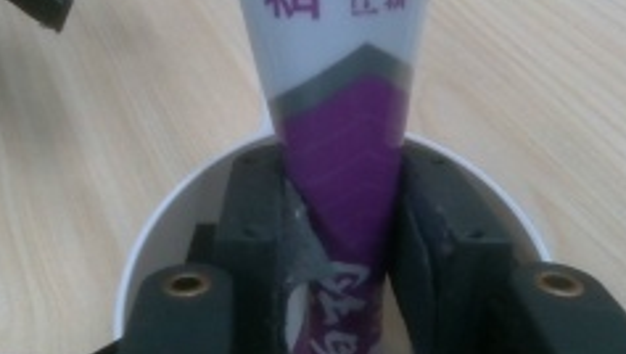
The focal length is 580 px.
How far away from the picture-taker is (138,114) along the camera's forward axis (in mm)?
252

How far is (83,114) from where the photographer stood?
0.25m

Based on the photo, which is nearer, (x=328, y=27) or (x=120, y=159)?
(x=328, y=27)

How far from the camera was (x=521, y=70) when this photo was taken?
264mm

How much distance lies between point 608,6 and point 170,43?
218 mm

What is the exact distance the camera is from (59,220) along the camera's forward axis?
0.22m

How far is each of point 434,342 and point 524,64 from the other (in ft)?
0.71

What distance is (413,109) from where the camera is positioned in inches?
9.92

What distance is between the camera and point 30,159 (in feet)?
0.78

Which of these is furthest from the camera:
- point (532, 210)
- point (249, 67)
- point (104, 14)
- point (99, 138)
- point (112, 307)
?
point (104, 14)

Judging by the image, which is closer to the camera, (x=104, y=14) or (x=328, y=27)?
(x=328, y=27)

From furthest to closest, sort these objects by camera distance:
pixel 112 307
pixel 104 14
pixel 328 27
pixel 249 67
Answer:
1. pixel 104 14
2. pixel 249 67
3. pixel 112 307
4. pixel 328 27

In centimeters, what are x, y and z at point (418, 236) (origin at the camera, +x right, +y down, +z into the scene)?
(1.5, 0.8, 8.3)

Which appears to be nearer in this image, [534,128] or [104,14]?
[534,128]

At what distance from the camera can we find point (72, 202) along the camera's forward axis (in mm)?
227

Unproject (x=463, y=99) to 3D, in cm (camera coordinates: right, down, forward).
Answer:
(6.6, -3.4, 25.5)

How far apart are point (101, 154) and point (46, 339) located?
0.08m

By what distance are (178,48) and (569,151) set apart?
0.595 ft

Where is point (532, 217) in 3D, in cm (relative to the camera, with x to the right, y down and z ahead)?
(8.2, 1.5, 22.2)

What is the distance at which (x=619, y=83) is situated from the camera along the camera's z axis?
0.851ft

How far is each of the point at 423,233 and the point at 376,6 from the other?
0.105 feet

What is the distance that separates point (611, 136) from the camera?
0.24m
